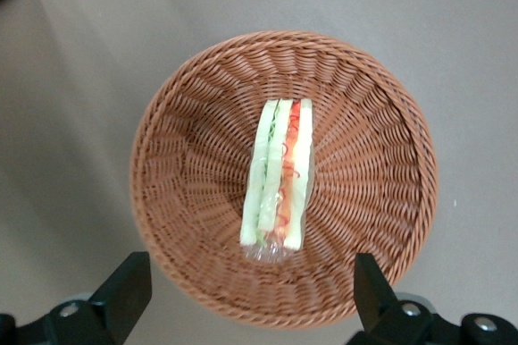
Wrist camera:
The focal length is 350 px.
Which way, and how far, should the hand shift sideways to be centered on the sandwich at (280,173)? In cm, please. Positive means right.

+1.3

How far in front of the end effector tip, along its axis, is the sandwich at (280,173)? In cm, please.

12.4

